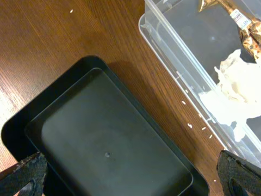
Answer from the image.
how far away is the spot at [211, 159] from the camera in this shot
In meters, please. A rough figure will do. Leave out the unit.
0.29
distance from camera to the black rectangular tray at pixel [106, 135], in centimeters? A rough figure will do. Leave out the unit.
29
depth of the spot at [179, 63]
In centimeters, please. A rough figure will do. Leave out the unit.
27
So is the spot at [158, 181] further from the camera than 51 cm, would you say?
no
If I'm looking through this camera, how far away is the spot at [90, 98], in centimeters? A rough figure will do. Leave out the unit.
30
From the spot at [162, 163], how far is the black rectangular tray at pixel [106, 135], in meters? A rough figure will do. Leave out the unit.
0.10
